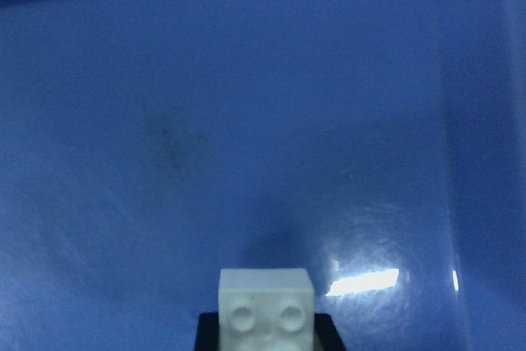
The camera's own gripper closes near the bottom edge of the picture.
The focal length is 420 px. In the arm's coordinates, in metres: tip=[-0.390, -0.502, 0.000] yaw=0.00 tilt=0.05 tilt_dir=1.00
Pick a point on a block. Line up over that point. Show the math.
Block: pixel (267, 313)
Where the gripper would land: (269, 335)
Gap right in the image ≈ -0.003 m
Gap up in the image ≈ 0.018 m
Image right, in the arm's axes = (cos(yaw), sin(yaw)) = (cos(0.00), sin(0.00)) = (1.000, 0.000)
Image up, in the arm's axes = (-sin(yaw), cos(yaw)) = (0.000, 1.000)
Move = gap right × image right + gap up × image up = -0.003 × (1.000, 0.000) + 0.018 × (0.000, 1.000) = (-0.003, 0.018) m
New position = tip + move = (-0.390, -0.502) + (-0.003, 0.018) = (-0.393, -0.484) m
Distance to move = √((-0.003)² + 0.018²) = 0.018 m
Lined up before the move (within 0.02 m)? 0.018 < 0.02, so yes
